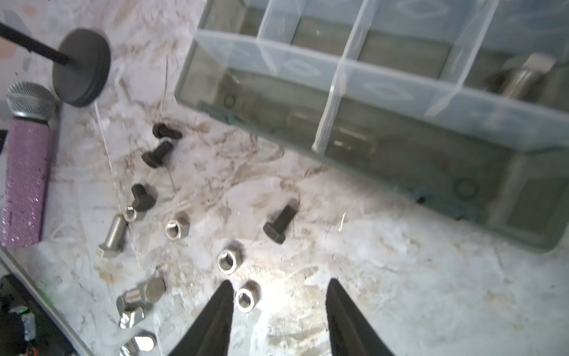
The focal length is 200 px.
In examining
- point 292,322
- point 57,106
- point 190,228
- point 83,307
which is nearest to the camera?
point 292,322

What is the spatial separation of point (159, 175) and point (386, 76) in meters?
0.269

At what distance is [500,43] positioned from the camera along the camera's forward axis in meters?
0.149

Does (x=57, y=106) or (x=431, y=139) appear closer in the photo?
(x=431, y=139)

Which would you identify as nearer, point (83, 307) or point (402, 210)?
point (402, 210)

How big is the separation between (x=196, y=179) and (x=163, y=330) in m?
0.178

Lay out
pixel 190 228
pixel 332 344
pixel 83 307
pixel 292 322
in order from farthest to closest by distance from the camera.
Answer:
pixel 83 307 > pixel 190 228 > pixel 292 322 > pixel 332 344

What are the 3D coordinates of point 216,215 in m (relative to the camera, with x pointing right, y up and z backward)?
(-0.074, -0.041, -0.231)

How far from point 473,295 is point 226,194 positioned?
0.772ft

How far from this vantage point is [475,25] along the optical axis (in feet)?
0.418

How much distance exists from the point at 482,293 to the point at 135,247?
36.8 cm

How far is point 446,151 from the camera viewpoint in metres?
0.166

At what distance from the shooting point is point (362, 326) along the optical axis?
0.067 meters

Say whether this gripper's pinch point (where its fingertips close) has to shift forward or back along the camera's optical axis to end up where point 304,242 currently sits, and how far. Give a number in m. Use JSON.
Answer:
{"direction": "forward", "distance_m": 0.103}

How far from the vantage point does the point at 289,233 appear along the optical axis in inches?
8.01

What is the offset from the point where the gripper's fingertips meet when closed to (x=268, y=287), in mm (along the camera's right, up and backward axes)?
(-13, -56, -111)

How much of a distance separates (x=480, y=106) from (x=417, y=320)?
0.158 meters

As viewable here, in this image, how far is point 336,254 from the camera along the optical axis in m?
0.188

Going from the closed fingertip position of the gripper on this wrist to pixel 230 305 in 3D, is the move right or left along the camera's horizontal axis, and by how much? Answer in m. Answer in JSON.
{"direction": "left", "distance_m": 0.023}

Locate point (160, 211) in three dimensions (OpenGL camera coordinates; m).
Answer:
(-0.154, -0.042, -0.257)

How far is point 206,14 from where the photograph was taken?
0.636ft

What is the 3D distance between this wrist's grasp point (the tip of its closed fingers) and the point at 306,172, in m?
0.123

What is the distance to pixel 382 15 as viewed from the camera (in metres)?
0.169

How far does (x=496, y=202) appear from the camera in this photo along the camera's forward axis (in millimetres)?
153

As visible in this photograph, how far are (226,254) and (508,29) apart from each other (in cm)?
28.8

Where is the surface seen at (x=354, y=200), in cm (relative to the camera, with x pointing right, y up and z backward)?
(6.9, -2.1, -18.7)

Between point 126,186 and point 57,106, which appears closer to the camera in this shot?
point 126,186
